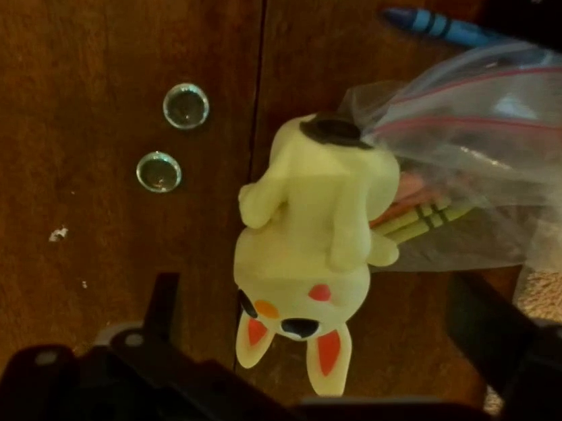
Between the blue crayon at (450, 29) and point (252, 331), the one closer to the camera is the blue crayon at (450, 29).
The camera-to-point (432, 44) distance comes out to 21 centimeters.
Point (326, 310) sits 20 centimeters from the camera.
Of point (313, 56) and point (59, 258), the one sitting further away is point (59, 258).
